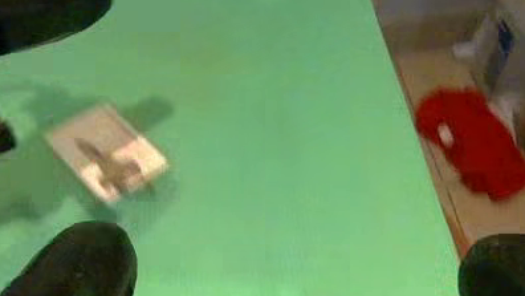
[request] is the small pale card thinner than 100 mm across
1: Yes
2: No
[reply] 1
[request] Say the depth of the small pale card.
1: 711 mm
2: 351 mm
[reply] 2
